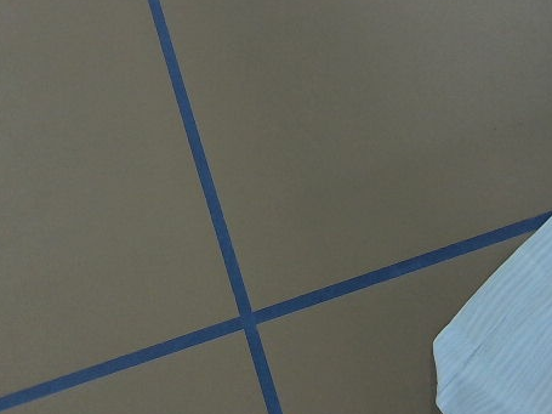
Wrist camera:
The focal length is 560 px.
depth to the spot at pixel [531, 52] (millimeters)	472
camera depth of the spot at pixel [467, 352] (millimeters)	410
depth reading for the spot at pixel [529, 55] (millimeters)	471
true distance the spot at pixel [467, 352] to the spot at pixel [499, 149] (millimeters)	162
